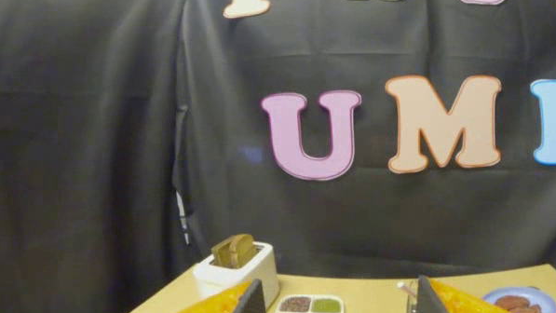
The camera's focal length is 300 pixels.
What is the depth value of the point at (222, 258)?
[A] 33 cm
[B] 62 cm
[B]
Is it the case that the point at (494, 101) lies farther from the camera than the point at (200, 202)?
[A] No
[B] Yes
[A]
For this image, determine the depth of the point at (93, 232).
[A] 76 cm
[B] 40 cm
[C] 146 cm
[D] 21 cm
[A]
Estimate the distance between the camera and the point at (175, 170).
[A] 63 cm
[B] 103 cm
[C] 167 cm
[B]
Tell me how far into the scene the point at (343, 217) sits, measured from the camera.
[A] 90 cm
[B] 48 cm
[A]
How far is the point at (237, 142) located from the point at (200, 202)?
[A] 27 cm
[B] 14 cm
[A]
